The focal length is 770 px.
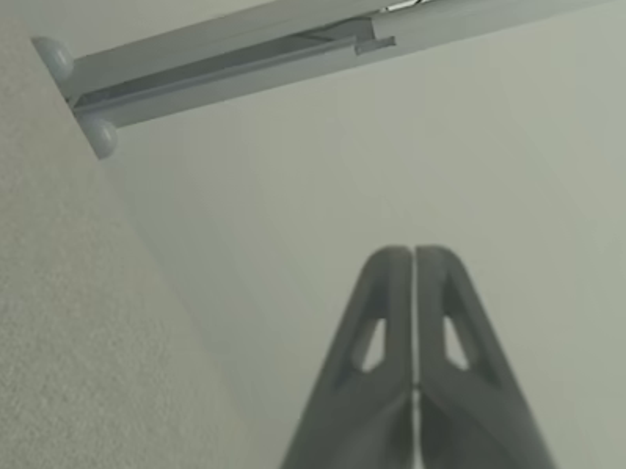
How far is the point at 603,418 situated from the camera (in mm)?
797

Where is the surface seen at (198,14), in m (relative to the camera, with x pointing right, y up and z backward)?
(-0.087, 0.171, -0.611)

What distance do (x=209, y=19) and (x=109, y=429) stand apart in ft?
1.166

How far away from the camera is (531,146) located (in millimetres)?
641

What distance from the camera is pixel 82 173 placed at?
422 millimetres

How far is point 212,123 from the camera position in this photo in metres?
0.659

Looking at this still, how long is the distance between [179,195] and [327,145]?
13.8 cm

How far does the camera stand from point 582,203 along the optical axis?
2.169ft

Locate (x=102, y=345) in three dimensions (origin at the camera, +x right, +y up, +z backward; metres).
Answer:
(-0.098, -0.053, -0.385)

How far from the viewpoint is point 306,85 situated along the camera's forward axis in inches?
25.20

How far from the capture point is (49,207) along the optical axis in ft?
1.222

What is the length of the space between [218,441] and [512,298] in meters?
0.333

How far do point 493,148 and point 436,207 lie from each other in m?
0.074

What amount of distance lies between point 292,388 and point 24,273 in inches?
19.36

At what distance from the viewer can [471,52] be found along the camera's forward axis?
61.0 centimetres

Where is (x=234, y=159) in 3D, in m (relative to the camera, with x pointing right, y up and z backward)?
(-0.065, 0.065, -0.672)

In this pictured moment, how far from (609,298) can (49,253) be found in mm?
535

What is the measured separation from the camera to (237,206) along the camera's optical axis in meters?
0.696
